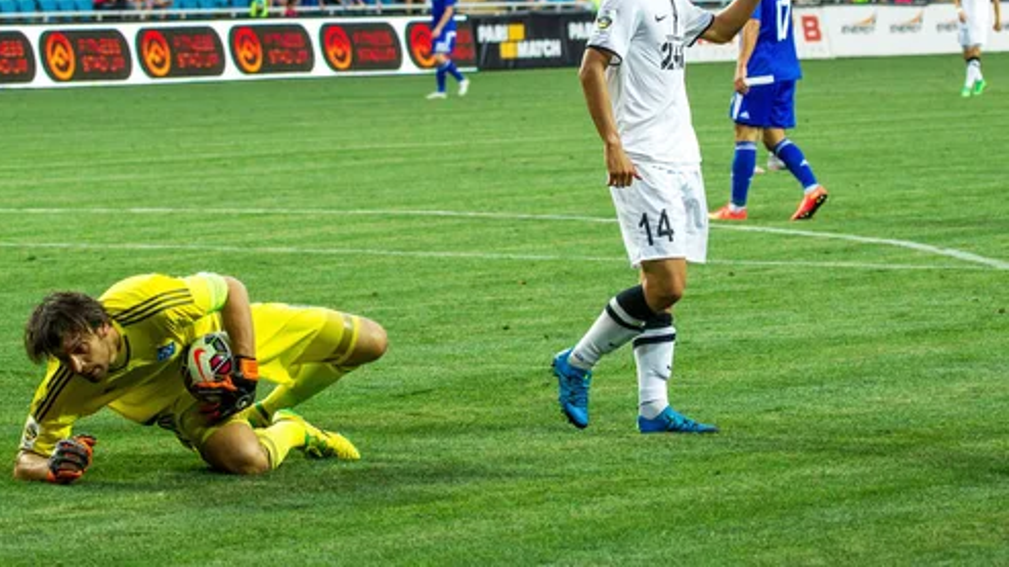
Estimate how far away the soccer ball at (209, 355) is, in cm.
1418.3
